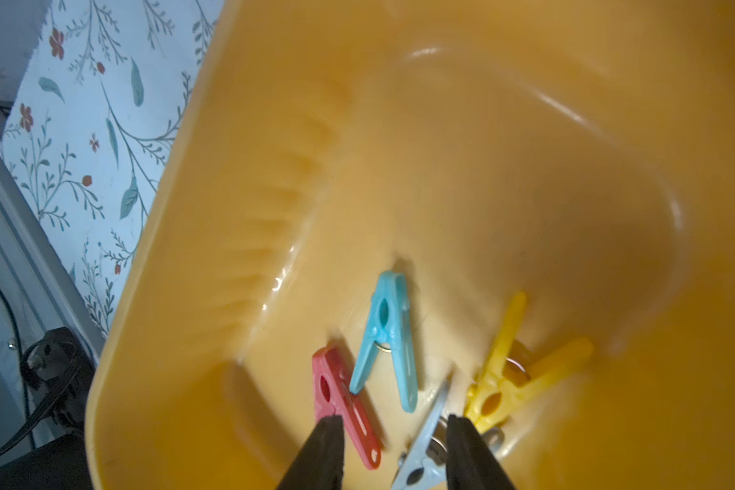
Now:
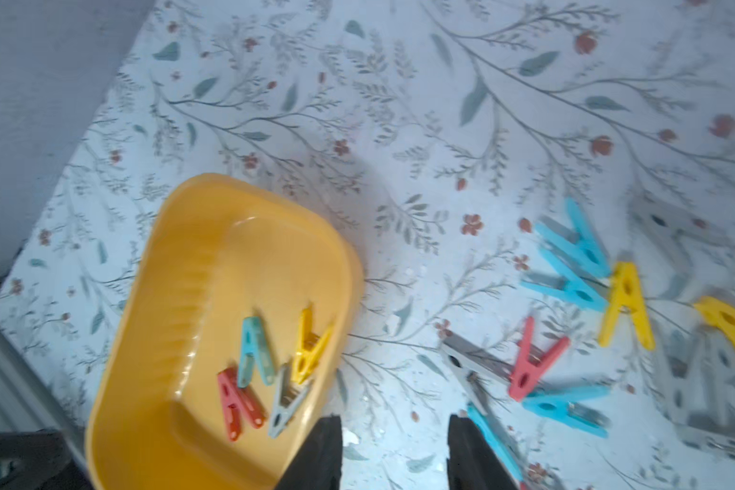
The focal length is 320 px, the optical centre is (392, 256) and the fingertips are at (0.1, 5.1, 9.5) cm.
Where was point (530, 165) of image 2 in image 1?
out of view
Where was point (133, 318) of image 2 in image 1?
[171, 225]
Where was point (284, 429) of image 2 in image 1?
out of view
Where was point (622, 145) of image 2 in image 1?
out of view
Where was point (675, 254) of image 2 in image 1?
out of view
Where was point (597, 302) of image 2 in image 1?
out of view
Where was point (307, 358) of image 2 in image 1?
[506, 395]
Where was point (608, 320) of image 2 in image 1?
out of view
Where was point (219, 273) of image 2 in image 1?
[337, 168]
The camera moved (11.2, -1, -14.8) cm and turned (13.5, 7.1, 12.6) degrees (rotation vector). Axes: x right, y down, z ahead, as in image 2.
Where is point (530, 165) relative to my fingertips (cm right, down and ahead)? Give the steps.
In image 1: out of view, so can't triangulate
Estimated depth ≈ 24.4 cm
Right of the camera ≈ 10.6 cm
Down from the camera ≈ -6.5 cm
Offset = (right, down, depth) − fingertips = (10.6, -6.5, 24.4) − (0.1, 5.1, 9.5) = (10.5, -11.6, 14.9) cm
Between the fingers? no
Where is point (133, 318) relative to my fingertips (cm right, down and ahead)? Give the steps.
In image 1: (171, 225)
Lens distortion: small, but non-square pixels can throw off triangulation
Estimated depth ≈ 24.1 cm
Right of the camera ≈ -19.6 cm
Down from the camera ≈ 4.4 cm
Offset = (right, down, depth) − fingertips = (-19.6, 4.4, 24.1) − (0.1, 5.1, 9.5) = (-19.7, -0.7, 14.6) cm
Between the fingers? no
